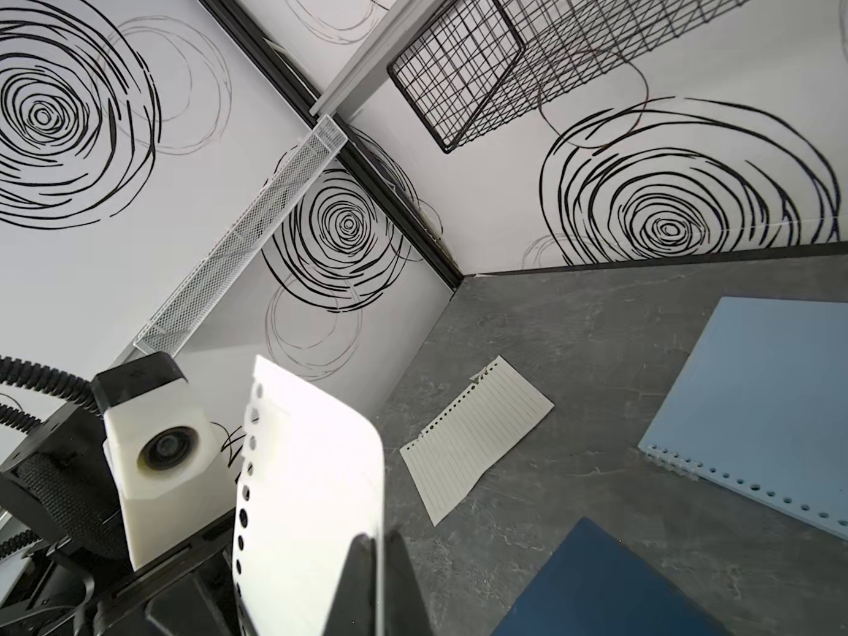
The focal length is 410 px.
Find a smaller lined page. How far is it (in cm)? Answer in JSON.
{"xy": [476, 436], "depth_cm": 56.2}
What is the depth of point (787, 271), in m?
0.408
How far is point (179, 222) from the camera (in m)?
0.668
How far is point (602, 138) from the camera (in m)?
0.500
